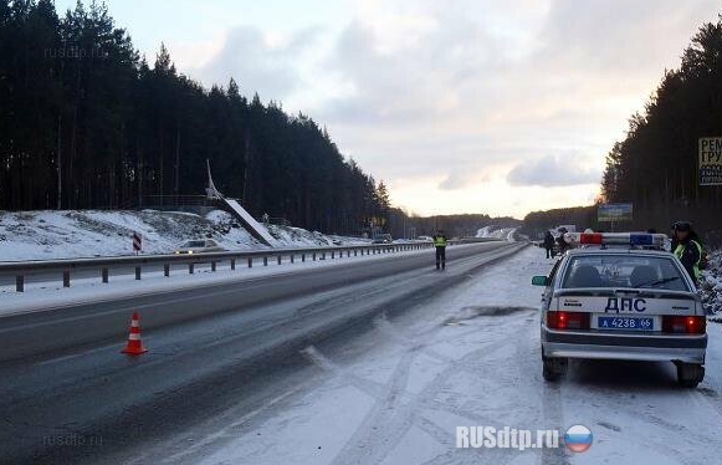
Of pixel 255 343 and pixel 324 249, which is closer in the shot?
pixel 255 343

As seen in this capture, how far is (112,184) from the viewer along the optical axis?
260 ft

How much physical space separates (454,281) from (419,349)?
1477 cm

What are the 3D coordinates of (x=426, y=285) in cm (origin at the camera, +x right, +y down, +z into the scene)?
(210, 169, 2299)

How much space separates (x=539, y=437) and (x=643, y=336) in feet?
7.38

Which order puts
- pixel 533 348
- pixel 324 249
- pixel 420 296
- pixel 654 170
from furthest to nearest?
pixel 654 170, pixel 324 249, pixel 420 296, pixel 533 348

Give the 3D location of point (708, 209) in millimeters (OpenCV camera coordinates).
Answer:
(21458, -1419, 44584)

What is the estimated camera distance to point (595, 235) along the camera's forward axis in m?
9.09

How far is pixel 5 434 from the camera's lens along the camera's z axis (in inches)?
235

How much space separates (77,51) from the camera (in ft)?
201

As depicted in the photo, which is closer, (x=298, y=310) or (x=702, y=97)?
(x=298, y=310)

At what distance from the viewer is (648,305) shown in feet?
24.6

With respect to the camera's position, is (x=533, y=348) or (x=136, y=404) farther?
(x=533, y=348)

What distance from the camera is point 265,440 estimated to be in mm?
5742

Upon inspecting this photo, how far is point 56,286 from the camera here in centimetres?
2219

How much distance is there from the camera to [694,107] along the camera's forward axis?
2017 inches

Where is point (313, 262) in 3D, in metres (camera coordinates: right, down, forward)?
(-2.66, 1.71, 40.39)

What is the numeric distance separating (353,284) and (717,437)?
1806 cm

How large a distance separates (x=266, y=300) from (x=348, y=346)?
25.5 ft

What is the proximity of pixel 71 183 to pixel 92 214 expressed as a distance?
12.3 metres

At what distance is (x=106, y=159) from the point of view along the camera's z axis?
63.4 m

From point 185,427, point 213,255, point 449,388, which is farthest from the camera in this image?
point 213,255

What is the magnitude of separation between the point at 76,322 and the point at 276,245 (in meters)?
51.3
